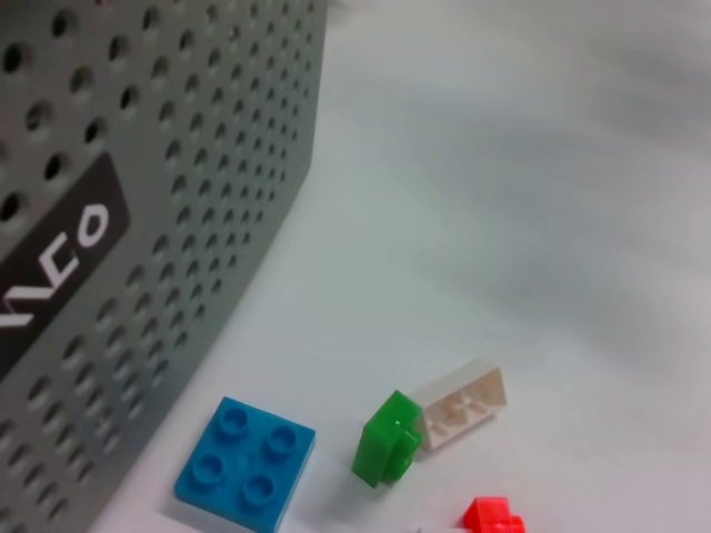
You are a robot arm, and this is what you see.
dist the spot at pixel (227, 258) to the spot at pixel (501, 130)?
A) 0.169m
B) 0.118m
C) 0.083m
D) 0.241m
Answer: A) 0.169m
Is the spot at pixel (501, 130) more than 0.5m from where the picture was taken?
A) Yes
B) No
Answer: B) No
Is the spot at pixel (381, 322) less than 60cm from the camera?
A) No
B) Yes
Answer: B) Yes
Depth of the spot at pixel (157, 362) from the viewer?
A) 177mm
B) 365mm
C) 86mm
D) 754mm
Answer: A) 177mm
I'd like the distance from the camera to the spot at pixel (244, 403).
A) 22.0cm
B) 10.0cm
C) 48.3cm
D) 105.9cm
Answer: A) 22.0cm
